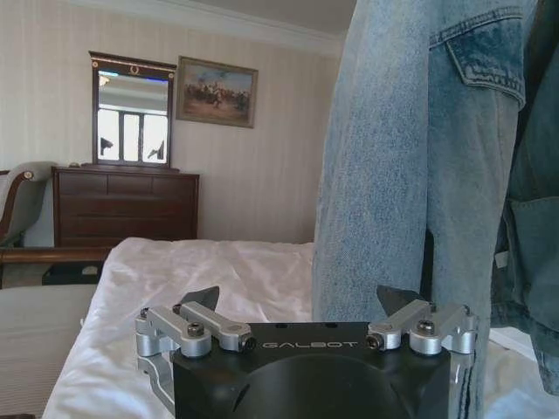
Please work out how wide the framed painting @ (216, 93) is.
0.78 m.

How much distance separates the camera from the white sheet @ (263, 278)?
1.27 m.

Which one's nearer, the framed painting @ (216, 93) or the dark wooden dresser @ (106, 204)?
The dark wooden dresser.

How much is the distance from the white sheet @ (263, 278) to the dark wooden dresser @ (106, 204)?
2.20 m.

